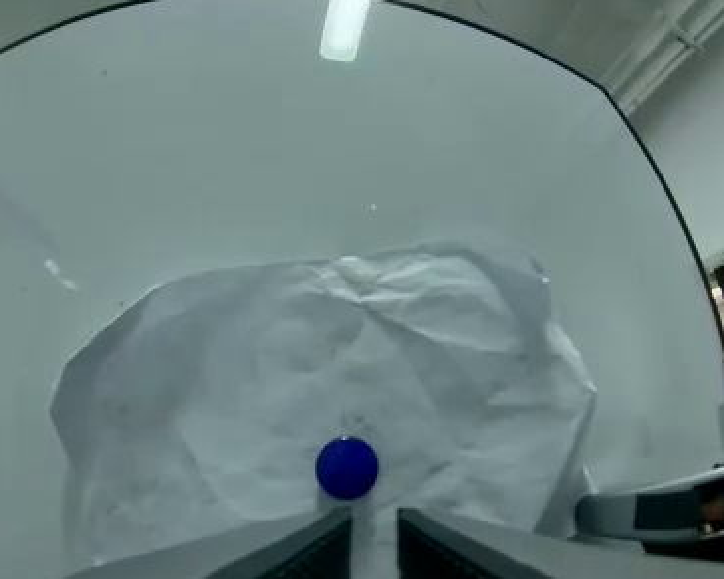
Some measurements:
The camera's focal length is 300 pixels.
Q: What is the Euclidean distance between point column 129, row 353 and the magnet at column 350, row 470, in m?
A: 0.13 metres
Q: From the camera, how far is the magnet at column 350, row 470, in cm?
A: 12 centimetres
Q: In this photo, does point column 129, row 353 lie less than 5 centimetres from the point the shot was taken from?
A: no
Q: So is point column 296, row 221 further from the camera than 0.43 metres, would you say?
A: no
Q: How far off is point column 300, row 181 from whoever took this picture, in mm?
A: 197 millimetres
